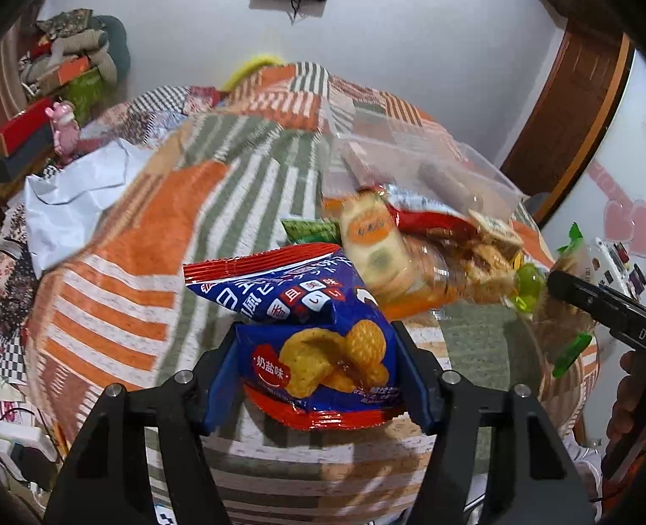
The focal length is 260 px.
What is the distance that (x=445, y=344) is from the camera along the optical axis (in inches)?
6.16

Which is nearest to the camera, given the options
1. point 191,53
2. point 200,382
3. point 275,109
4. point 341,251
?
point 200,382

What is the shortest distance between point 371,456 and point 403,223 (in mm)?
166

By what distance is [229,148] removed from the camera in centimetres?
28.8

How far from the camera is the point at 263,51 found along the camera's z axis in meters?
1.088

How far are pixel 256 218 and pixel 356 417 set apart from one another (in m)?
0.181

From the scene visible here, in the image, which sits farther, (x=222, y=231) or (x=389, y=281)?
(x=222, y=231)

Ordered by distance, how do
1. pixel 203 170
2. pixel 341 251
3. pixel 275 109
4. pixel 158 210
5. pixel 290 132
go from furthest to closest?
pixel 275 109 → pixel 290 132 → pixel 203 170 → pixel 158 210 → pixel 341 251

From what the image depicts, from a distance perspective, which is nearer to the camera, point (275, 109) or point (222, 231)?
point (222, 231)

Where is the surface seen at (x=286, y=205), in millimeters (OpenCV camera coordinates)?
(-36, -57, 252)

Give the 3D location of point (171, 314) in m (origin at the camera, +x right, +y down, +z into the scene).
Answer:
(-0.104, 0.036, 0.153)

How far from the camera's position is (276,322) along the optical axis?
97 millimetres

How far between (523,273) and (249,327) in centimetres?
25.6

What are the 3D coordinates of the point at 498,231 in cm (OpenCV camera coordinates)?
(19.8, -3.4, 24.2)

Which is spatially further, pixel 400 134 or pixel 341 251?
pixel 400 134

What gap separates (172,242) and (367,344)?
0.172m

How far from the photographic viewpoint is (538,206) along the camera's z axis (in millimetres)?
1313

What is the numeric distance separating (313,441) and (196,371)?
74mm

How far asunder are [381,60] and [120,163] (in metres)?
1.545

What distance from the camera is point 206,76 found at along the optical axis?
112.3cm

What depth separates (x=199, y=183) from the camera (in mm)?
262

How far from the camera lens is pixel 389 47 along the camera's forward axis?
1.146 m

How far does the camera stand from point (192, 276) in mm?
106
